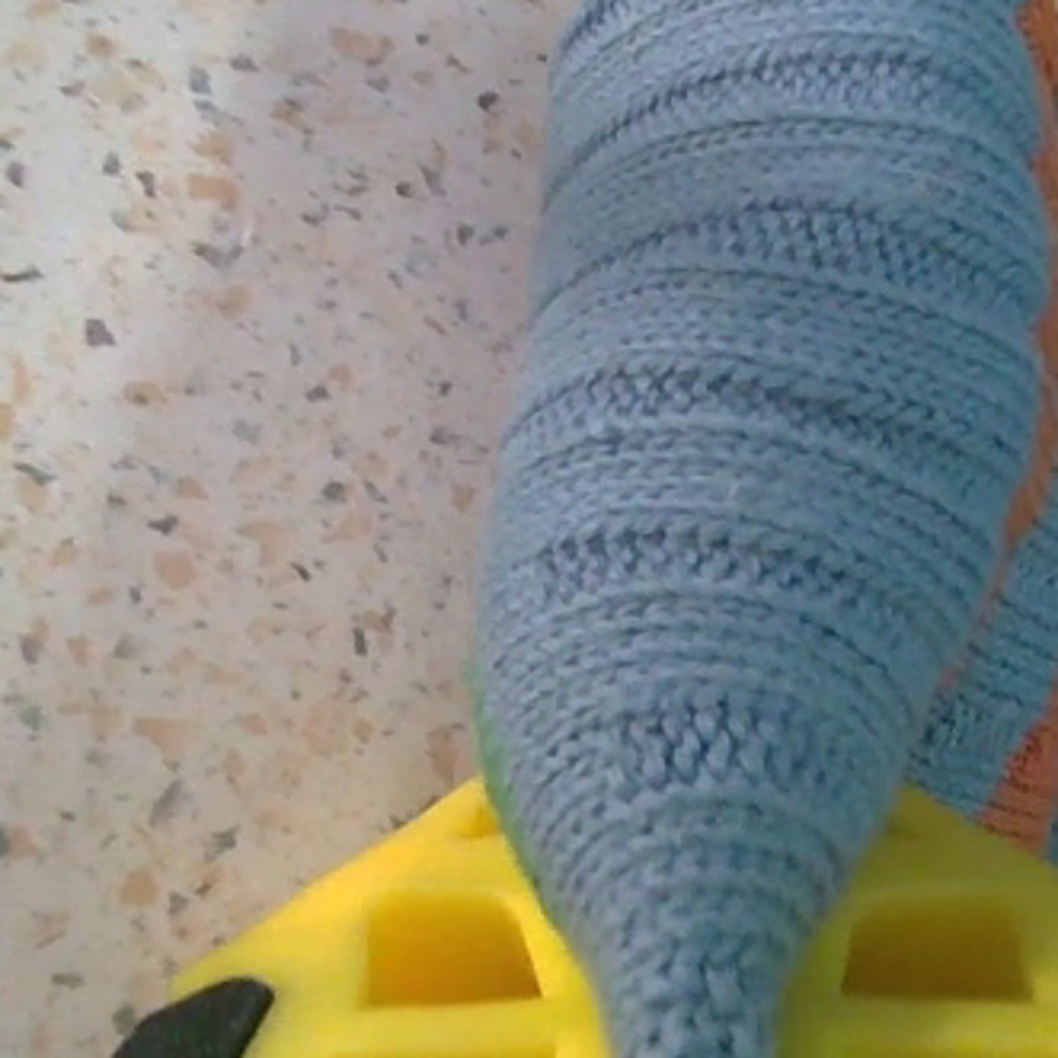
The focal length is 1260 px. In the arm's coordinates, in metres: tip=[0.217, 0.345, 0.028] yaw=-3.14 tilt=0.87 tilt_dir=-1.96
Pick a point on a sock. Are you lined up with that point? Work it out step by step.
Sock: pixel (813, 263)
Going straight down, the gripper lands at: (697, 838)
Gap right in the picture ≈ -0.005 m, ignoring height (the point only appears right of the landing spot because of the viewpoint)
Gap up in the picture ≈ 0.034 m
Picture right, in the arm's axes = (cos(yaw), sin(yaw)) = (cos(-3.14), sin(-3.14)) = (-1.000, -0.002)
Picture up, in the arm's axes = (-sin(yaw), cos(yaw)) = (0.002, -1.000)
Move = gap right · picture right + gap up · picture up = -0.005 · (-1.000, -0.002) + 0.034 · (0.002, -1.000) = (0.005, -0.034) m
New position = tip + move = (0.217, 0.345) + (0.005, -0.034) = (0.222, 0.311) m
Distance to move = √(0.005² + (-0.034)²) = 0.034 m
Lined up (within 0.02 m)? 0.034 ≥ 0.02, so no
